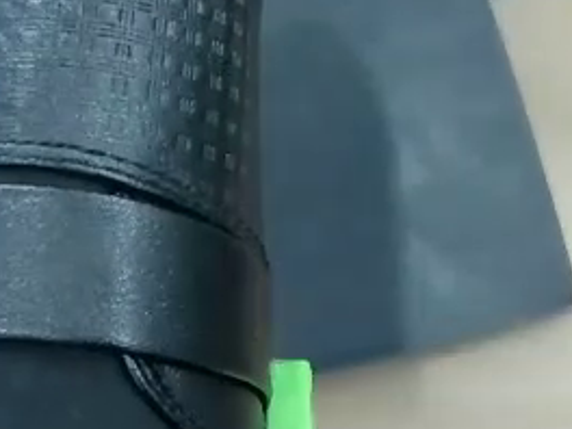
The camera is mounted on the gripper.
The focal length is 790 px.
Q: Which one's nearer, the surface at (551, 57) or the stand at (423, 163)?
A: the stand at (423, 163)
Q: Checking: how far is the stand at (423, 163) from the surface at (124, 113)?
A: about 28.9 centimetres
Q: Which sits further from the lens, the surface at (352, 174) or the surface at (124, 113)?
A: the surface at (352, 174)
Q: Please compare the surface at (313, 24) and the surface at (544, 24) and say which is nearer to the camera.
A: the surface at (313, 24)
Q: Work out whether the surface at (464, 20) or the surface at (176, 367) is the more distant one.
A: the surface at (464, 20)
